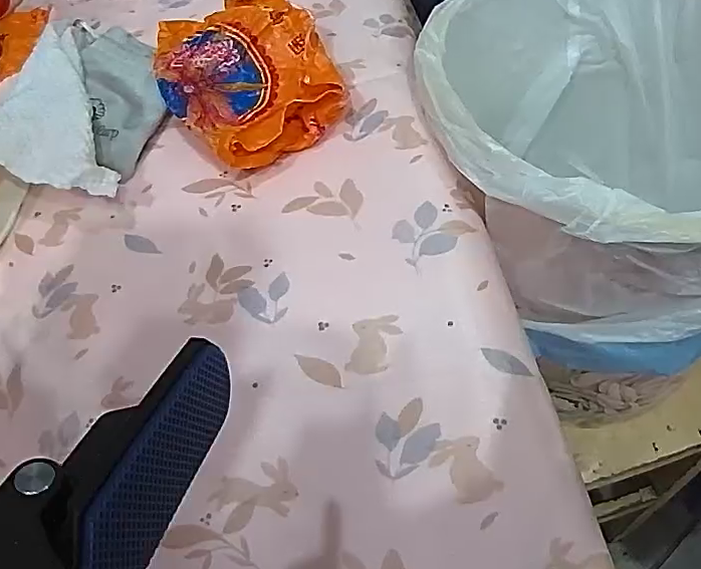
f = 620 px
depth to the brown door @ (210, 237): Can't see any brown door.
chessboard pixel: Not in the image.
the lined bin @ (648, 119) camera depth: 417 mm.
